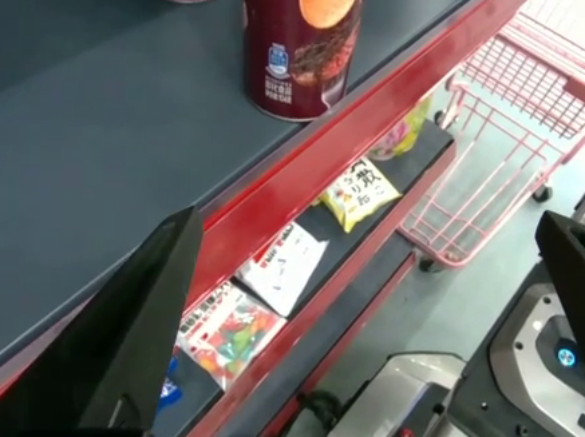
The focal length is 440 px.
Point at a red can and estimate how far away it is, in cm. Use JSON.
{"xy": [303, 28], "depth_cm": 22.4}
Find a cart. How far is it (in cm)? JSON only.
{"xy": [549, 76], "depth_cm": 74.1}
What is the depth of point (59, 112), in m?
0.251
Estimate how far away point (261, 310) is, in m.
0.621
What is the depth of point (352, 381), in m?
1.144
